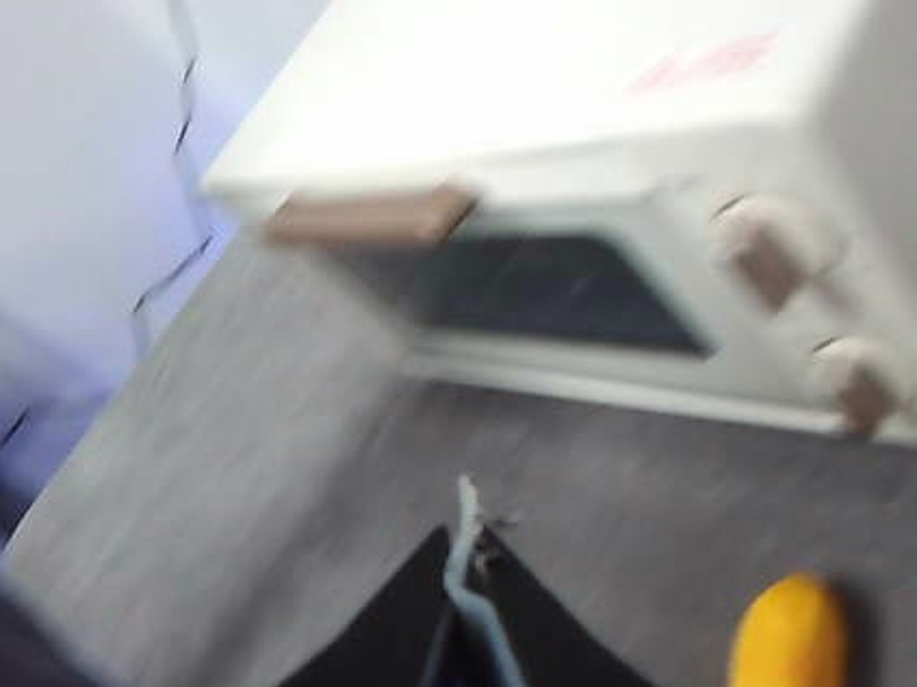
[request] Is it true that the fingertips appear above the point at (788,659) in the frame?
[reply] Yes.
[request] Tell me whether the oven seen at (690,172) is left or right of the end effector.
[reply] Right, no doubt.
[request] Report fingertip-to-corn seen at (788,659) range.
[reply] approx 26 centimetres
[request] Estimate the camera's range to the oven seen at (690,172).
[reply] I'd estimate 29 centimetres.
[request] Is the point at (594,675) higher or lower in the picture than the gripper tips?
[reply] The point at (594,675) is lower in the picture.
